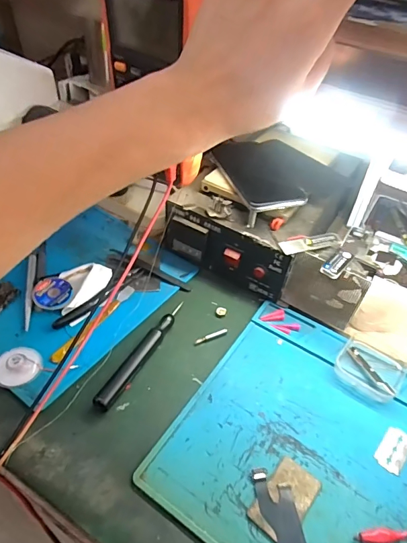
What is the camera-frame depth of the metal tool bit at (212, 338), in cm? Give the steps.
Edges: (193, 344), (227, 330)
True size across the line of sight: about 4.0 cm
Apparent size = sqrt((227 - 193)^2 + (344 - 330)^2) = 37 px
Focal length: about 400 px
Distance from the camera = focal length * true size / apparent size = 400 * 4.0 / 37 = 43.2 cm
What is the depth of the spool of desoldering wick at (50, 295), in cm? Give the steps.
Edges: (32, 293), (72, 293)
True size across the line of sight: about 4.6 cm
Apparent size = 72 - 32 = 40 px
Distance from the camera = focal length * true size / apparent size = 400 * 4.6 / 40 = 46.0 cm
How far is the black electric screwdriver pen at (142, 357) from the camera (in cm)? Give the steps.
Edges: (183, 302), (96, 407)
True size across the line of sight: about 14.1 cm
Apparent size = sqrt((183 - 96)^2 + (407 - 302)^2) = 136 px
Distance from the camera = focal length * true size / apparent size = 400 * 14.1 / 136 = 41.5 cm
